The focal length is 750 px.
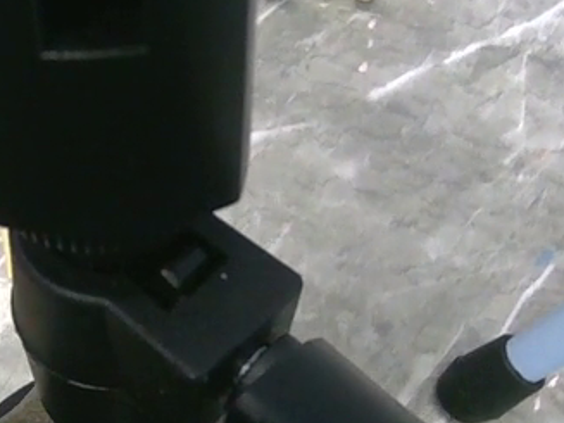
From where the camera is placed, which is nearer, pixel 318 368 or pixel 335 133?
pixel 318 368

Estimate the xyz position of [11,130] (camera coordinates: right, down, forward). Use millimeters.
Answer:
(-25, -8, 68)

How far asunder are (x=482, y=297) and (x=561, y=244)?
0.032 metres

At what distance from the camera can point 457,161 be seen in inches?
9.93

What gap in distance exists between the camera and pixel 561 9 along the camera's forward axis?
0.274 meters

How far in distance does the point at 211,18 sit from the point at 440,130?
0.644ft

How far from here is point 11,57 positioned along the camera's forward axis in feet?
0.210

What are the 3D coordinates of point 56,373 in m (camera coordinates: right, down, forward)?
(-0.029, 0.021, 0.091)

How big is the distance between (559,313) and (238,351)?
0.135 metres

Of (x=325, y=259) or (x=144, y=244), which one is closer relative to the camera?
(x=144, y=244)

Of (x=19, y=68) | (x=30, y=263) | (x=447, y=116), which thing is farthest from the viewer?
(x=447, y=116)

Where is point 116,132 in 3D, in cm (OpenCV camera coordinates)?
(-1.6, -0.7, 7.0)

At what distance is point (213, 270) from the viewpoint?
3.63 inches

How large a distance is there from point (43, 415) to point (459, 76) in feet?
0.645

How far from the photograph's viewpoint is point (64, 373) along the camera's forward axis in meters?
0.091

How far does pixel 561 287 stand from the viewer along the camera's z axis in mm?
246

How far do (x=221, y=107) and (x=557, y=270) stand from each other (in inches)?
7.88

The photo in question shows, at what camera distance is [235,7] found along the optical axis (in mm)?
67

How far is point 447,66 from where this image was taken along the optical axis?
0.261 m

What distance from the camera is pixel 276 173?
0.240m

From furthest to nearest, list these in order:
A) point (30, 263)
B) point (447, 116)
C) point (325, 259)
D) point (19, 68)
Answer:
point (447, 116), point (325, 259), point (30, 263), point (19, 68)

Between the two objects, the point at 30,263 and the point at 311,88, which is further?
the point at 311,88
